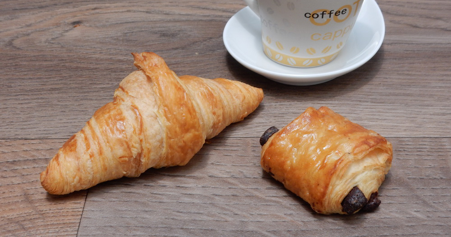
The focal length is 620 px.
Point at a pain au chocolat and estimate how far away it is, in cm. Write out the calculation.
Position in the image: (328, 161)
Edges: (261, 137), (383, 180)
Size in the image = √((383 - 261)² + (180 - 137)²) = 129 px
True size ≈ 8.6 cm
Distance = focal length · true size / size in the image = 620 · 8.6 / 129 = 41.3 cm
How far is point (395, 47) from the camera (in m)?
0.57
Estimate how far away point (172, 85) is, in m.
0.43
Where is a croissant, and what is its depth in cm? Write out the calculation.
Position in the image: (148, 126)
Edges: (40, 177), (258, 88)
Size in the image = √((258 - 40)² + (177 - 88)²) = 235 px
True size ≈ 16.3 cm
Distance = focal length · true size / size in the image = 620 · 16.3 / 235 = 43.0 cm
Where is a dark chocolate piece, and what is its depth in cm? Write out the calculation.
Position in the image: (353, 201)
Edges: (344, 211), (361, 192)
Size in the image = √((361 - 344)² + (211 - 192)²) = 25 px
True size ≈ 1.7 cm
Distance = focal length · true size / size in the image = 620 · 1.7 / 25 = 42.2 cm
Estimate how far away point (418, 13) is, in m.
0.63
